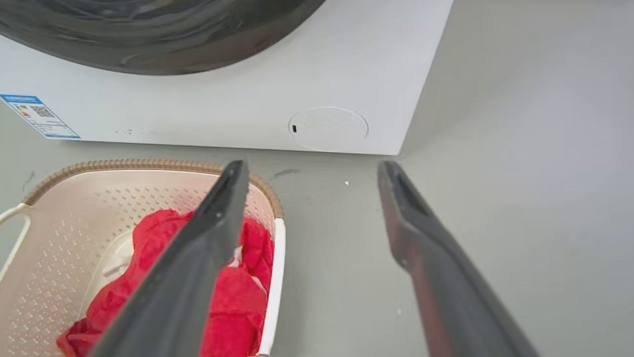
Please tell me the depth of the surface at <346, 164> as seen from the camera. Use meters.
About 0.55 m from the camera.
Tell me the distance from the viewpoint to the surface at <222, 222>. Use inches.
Close to 3 in.
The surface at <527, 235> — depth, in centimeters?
Depth: 48 cm.
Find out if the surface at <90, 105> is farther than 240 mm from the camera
Yep
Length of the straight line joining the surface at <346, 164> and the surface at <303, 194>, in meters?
0.09 m
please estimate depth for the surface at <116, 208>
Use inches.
I'd say 18 in.
